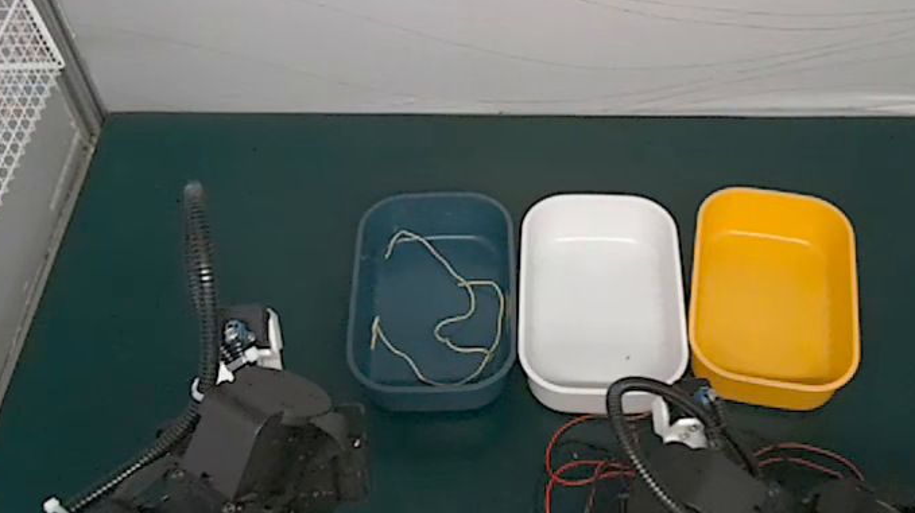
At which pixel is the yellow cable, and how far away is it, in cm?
(468, 284), 106.6 cm
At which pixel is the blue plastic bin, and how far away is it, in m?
(430, 292), 1.066 m
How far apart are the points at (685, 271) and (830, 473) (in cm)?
23.8
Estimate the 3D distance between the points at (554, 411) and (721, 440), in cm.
30.0
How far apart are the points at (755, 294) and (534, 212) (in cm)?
25.2
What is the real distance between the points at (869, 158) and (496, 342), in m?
0.528
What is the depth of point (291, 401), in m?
0.560
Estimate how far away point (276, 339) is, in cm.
67.7
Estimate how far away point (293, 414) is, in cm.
54.3
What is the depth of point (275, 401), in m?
0.543
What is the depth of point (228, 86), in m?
1.233
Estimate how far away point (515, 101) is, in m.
1.254
